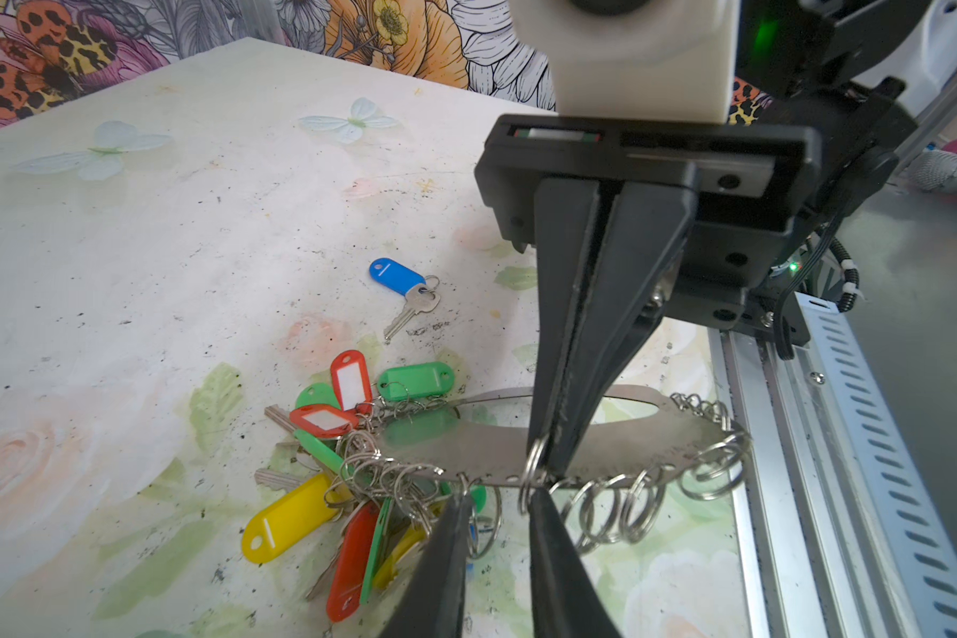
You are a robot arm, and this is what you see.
Input: With +z pointing forward from the camera, does the blue tag seen at [397, 277] have the lesser z coordinate compared with the yellow tag seen at [297, 513]?
Output: no
Input: Imagine wiping the image blank with a sideways stroke beginning at the right border. Does the yellow tag seen at [297, 513] vanish ahead of the centre point?
Output: no
Input: Suppose one were moved onto the camera's line of sight to the other, both keeping their distances. Which of the metal key seen at [422, 299] or the yellow tag seen at [297, 513] would be blocked?
Output: the metal key
